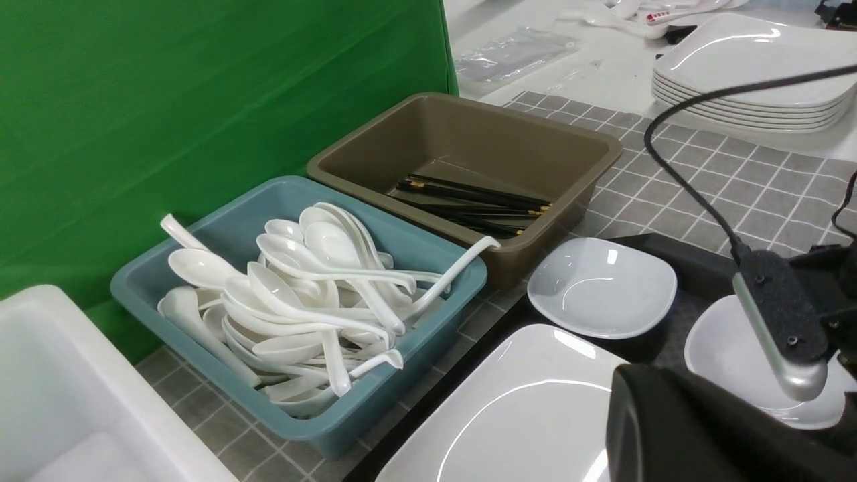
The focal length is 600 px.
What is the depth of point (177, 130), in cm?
58.3
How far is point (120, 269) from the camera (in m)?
0.584
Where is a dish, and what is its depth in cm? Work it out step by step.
Position in the image: (602, 285)
Edges: (537, 268), (667, 311)
Apparent size = √((667 − 537)² + (311 − 268)²) = 137 px
Physical size ≈ 12.7 cm
Depth = focal length × physical size / apparent size = 600 × 12.7 / 137 = 55.6 cm
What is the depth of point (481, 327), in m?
0.593
